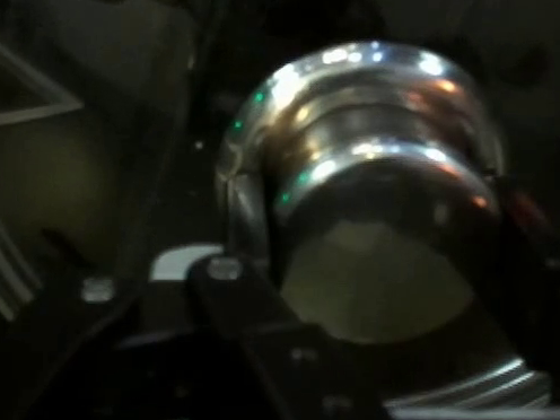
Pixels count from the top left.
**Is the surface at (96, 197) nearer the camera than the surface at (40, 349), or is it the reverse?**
The surface at (40, 349).

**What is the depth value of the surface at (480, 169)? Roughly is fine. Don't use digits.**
One hundred fifty-nine millimetres.

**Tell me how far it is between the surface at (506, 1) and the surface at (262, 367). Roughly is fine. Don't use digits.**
One hundred twenty-five millimetres.

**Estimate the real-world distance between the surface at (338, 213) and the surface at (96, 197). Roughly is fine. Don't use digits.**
Seventy-eight millimetres.

